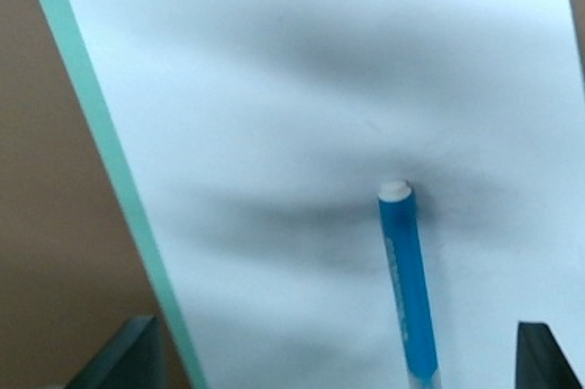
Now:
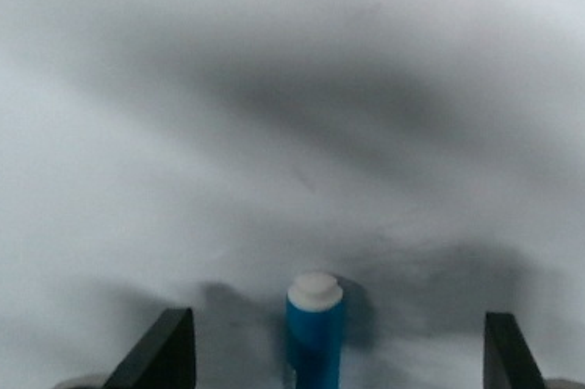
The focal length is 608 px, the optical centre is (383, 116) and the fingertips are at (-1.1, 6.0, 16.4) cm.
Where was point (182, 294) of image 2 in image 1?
[312, 201]
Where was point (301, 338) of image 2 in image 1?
[391, 222]
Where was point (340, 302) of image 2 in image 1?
[410, 195]
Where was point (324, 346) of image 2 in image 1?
[407, 225]
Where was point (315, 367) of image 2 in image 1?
[404, 239]
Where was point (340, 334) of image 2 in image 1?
[415, 216]
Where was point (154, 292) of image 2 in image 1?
[292, 198]
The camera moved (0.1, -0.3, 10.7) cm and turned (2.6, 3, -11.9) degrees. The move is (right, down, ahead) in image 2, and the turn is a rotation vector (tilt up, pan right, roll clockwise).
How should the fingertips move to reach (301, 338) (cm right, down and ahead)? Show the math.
In image 1: (391, 222)
Lens distortion: small
With the camera's turn undone = (391, 222) rotated by (-2.6, -3, 11.9) degrees = (334, 247)
Disparity in y = 247 − 338 = -91 px
Pixels from centre = 247 − 116 = 131 px
Depth = (focal length × move down − pixels from centre × move ahead) ÷ disparity = (608 × (-0.3) − 131 × 10.7) ÷ (-91) = (-182.4 − 1401.7) ÷ (-91) = -1584.1 ÷ (-91) = 17.4 cm
Right of the camera = (x − centre x) × depth ÷ focal length = (301 − 383) × 17.4 ÷ 608 = -2.3 cm
Down from the camera = (y − centre y) × depth ÷ focal length = (338 − 116) × 17.4 ÷ 608 = 6.4 cm
From the fingertips = (right, down, depth) − fingertips = (-2.3, 6.4, 17.4) − (-1.1, 6.0, 16.4) = (-1.2, 0.4, 1.0) cm
Between the fingers? maybe
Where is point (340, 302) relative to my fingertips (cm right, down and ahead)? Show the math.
In image 1: (410, 195)
Lens distortion: small
With the camera's turn undone = (410, 195) rotated by (-2.6, -3, 11.9) degrees = (359, 224)
Disparity in y = 224 − 302 = -78 px
Pixels from centre = 224 − 116 = 108 px
Depth = (focal length × move down − pixels from centre × move ahead) ÷ disparity = (608 × (-0.3) − 108 × 10.7) ÷ (-78) = (-182.4 − 1155.6) ÷ (-78) = -1338 ÷ (-78) = 17.2 cm
Right of the camera = (x − centre x) × depth ÷ focal length = (340 − 383) × 17.2 ÷ 608 = -1.2 cm
Down from the camera = (y − centre y) × depth ÷ focal length = (302 − 116) × 17.2 ÷ 608 = 5.3 cm
From the fingertips = (right, down, depth) − fingertips = (-1.2, 5.3, 17.2) − (-1.1, 6.0, 16.4) = (-0.1, -0.7, 0.8) cm
Between the fingers? maybe
